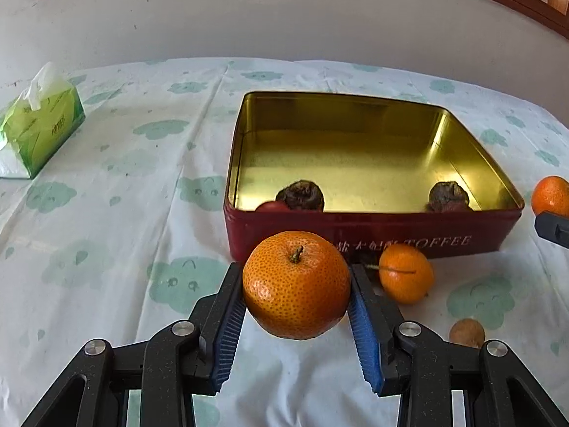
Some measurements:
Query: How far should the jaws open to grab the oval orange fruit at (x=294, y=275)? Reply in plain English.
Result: Best guess: 37 millimetres.
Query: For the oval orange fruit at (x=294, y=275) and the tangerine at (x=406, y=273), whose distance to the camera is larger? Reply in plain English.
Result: The tangerine lies farther out.
